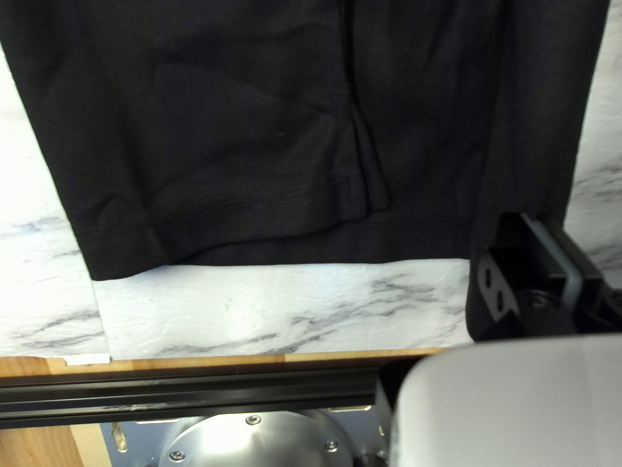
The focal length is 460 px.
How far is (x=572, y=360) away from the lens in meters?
0.073

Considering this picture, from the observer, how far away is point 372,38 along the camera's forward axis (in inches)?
7.38

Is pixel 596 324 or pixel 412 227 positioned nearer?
pixel 596 324

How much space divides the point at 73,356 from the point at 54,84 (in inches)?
5.75

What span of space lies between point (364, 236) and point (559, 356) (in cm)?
15.4

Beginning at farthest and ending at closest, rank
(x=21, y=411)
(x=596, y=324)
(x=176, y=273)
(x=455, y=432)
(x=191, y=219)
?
(x=21, y=411)
(x=176, y=273)
(x=191, y=219)
(x=596, y=324)
(x=455, y=432)

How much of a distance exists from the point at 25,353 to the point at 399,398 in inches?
9.77

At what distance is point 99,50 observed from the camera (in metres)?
0.185

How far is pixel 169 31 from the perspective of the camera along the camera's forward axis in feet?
0.599

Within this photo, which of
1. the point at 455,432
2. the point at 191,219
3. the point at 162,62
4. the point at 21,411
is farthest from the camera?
the point at 21,411

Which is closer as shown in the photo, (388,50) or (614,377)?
(614,377)

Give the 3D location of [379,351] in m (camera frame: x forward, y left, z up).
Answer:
(0.271, -0.042, -0.071)

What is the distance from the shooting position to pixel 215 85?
192 mm

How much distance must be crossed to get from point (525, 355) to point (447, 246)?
16.2 centimetres

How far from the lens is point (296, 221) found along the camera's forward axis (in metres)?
0.214

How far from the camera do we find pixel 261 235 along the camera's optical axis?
217 millimetres

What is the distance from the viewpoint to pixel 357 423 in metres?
0.295

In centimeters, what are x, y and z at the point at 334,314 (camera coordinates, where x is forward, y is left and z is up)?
(25.4, -1.4, -4.5)

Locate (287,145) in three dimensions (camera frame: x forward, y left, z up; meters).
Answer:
(0.203, 0.010, 0.039)

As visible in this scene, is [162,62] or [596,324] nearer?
[596,324]

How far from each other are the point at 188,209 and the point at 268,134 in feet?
0.164

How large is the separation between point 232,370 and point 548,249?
0.202 m

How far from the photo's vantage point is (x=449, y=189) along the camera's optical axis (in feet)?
0.719
